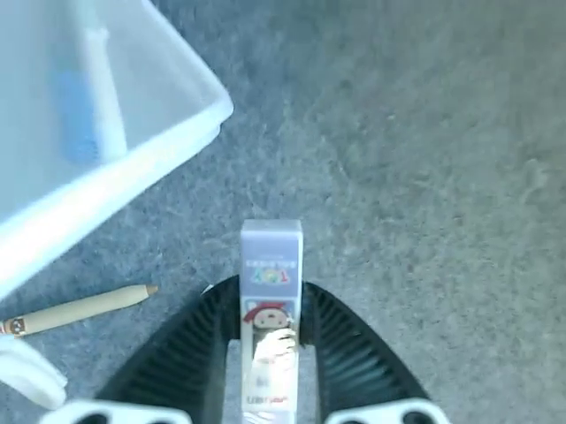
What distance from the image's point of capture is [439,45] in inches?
10.46

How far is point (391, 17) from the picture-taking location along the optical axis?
0.256 metres

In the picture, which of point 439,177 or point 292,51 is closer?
point 292,51

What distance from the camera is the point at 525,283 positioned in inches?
11.64

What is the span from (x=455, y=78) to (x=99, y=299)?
26.2 cm

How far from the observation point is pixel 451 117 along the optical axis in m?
0.272

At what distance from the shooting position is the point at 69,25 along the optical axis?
213 millimetres

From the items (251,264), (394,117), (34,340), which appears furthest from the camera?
(394,117)

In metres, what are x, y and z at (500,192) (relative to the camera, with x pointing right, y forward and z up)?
(0.147, 0.285, 0.014)

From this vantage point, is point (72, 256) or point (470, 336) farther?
point (470, 336)

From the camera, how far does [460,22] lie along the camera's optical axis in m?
0.268

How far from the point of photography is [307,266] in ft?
0.838

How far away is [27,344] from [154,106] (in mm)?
150

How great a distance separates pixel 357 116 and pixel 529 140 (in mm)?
133

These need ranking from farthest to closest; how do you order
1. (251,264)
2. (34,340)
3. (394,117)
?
(394,117) → (34,340) → (251,264)

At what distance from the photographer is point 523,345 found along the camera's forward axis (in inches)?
11.76

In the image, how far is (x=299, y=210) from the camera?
0.825ft

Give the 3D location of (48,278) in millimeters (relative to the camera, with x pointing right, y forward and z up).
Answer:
(-136, 222, -37)

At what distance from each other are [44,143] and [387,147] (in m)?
0.202

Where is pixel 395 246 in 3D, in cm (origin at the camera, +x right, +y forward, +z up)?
(6.9, 26.9, -2.3)

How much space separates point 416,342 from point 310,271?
93 mm

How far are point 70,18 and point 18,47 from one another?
0.031 m

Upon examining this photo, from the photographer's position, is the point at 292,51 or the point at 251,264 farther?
the point at 292,51
